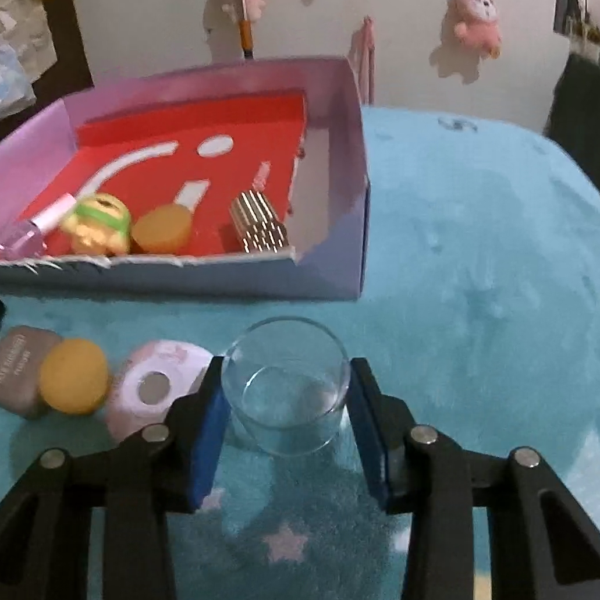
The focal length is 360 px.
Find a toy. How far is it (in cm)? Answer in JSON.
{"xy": [479, 32], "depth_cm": 79.3}
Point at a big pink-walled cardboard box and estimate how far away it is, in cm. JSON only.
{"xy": [330, 276], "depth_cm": 15.7}
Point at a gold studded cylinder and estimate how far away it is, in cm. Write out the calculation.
Pixel: (259, 229)
Opposite edges: (236, 231), (275, 214)
Span in the image = √((275 - 236)² + (231 - 214)²) = 43 px
True span ≈ 2.2 cm
Depth = focal length × true span / span in the image = 360 × 2.2 / 43 = 18.4 cm
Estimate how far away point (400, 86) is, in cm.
107.4
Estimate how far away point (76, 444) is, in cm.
12.8
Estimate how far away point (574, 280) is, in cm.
16.7
